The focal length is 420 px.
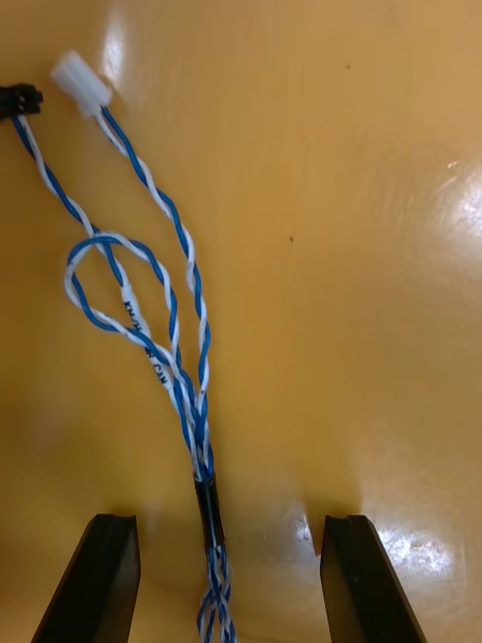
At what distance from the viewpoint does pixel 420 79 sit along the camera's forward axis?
0.074 meters

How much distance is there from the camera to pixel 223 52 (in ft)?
0.236

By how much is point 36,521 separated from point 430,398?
100 mm

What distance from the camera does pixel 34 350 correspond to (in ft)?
0.289

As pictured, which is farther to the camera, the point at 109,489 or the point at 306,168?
the point at 109,489

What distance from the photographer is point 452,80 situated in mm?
74

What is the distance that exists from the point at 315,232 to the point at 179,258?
0.027 m

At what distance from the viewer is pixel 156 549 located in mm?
105

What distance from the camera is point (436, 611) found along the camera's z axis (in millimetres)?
112

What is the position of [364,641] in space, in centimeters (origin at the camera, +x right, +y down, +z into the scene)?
(2.1, 5.5, 7.0)

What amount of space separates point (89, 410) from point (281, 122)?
0.236ft

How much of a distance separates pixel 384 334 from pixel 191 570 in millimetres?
79

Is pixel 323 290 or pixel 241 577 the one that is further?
pixel 241 577

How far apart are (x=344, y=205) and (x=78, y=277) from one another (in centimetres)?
5.4

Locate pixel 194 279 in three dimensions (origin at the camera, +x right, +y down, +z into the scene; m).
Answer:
(-0.009, -0.008, 0.082)

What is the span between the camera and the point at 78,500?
100 mm

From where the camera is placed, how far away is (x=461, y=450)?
9.6 cm

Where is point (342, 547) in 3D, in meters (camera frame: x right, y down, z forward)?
(0.022, 0.049, 0.089)

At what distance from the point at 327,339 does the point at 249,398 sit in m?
0.021

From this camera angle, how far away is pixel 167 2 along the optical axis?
0.229 feet

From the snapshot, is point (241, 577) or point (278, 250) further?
point (241, 577)
